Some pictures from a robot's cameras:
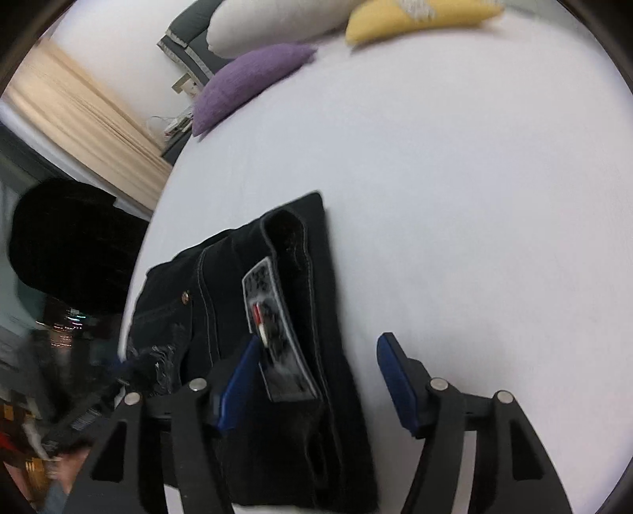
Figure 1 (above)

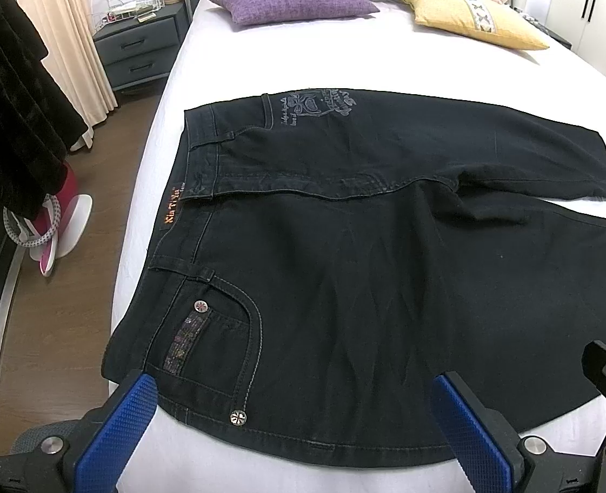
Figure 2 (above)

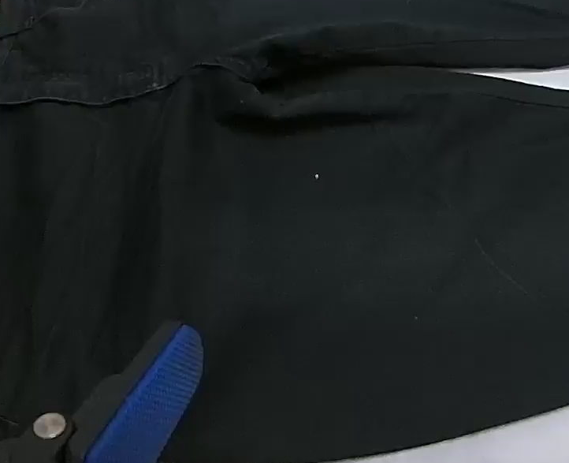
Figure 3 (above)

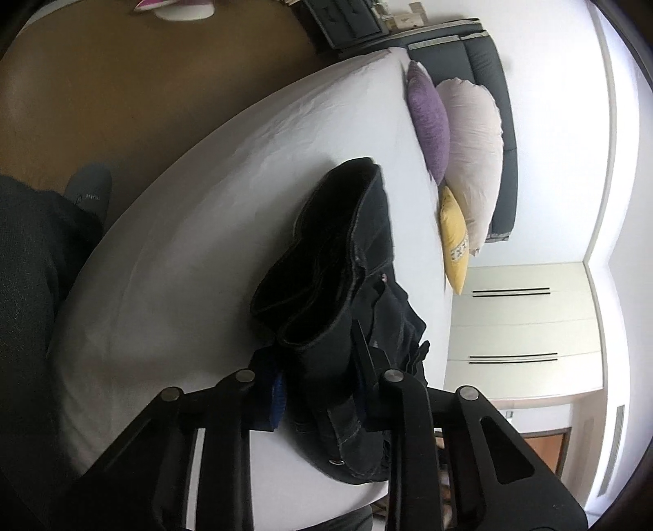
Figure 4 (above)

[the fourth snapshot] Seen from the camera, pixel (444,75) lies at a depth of 122.6 cm.
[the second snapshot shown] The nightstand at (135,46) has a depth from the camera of 133.3 cm.
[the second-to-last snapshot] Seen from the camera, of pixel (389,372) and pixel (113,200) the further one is pixel (113,200).
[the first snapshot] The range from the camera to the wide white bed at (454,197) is 16.3 cm.
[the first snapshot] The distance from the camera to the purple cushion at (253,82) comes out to 55.8 cm.
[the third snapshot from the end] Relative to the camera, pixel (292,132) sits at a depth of 38.2 cm.
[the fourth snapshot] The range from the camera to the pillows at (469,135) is 104.9 cm.
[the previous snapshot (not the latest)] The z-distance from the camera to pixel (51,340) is 23.2 cm.
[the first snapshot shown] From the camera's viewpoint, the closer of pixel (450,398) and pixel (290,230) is pixel (450,398).
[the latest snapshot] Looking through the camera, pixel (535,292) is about 234.9 cm away.
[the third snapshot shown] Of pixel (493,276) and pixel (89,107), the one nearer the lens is pixel (493,276).
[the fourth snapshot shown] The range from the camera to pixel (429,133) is 72.5 cm.
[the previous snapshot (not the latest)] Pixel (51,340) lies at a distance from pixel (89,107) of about 15.4 cm.
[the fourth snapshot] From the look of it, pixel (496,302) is 265.3 cm from the camera.
